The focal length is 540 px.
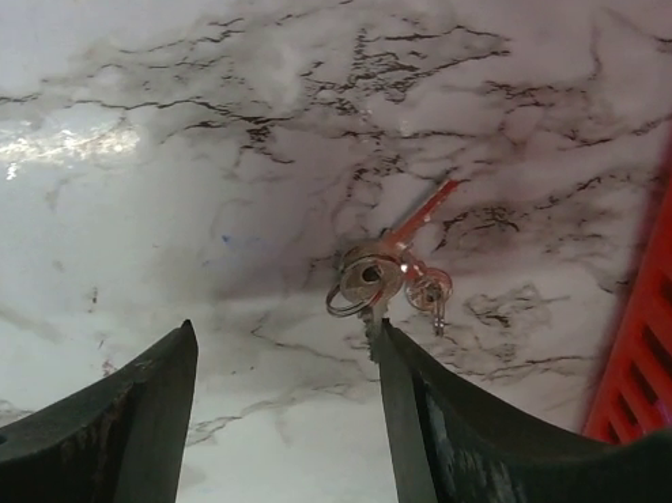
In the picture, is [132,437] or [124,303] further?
[124,303]

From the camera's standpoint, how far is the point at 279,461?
0.679 feet

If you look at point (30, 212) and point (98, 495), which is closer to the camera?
point (98, 495)

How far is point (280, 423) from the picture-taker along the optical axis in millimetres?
196

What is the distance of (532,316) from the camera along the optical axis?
18.6 centimetres

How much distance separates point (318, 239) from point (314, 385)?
5.9 centimetres

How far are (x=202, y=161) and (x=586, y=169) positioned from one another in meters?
0.110

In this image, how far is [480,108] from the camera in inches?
5.74

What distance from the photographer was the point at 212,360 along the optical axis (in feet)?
0.579

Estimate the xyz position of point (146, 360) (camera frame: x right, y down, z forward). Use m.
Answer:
(-0.042, 0.024, 0.116)

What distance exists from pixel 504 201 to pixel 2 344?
162mm

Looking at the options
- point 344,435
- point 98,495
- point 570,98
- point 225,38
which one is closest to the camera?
point 98,495

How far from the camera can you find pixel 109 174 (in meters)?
0.140

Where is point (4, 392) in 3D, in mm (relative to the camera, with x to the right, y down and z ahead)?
(-112, 47, 171)

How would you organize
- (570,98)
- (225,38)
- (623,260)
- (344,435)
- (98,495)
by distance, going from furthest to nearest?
(344,435)
(623,260)
(570,98)
(225,38)
(98,495)

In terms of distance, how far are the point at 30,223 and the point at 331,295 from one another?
0.090 meters

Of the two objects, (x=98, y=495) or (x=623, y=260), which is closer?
(x=98, y=495)

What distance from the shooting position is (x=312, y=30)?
0.130 meters

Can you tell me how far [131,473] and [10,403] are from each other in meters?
0.112

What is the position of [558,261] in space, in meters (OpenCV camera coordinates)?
(0.072, 0.003, 0.176)

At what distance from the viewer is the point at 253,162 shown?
14.4cm

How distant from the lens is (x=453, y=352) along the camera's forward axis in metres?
0.190

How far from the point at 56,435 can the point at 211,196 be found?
0.084 m
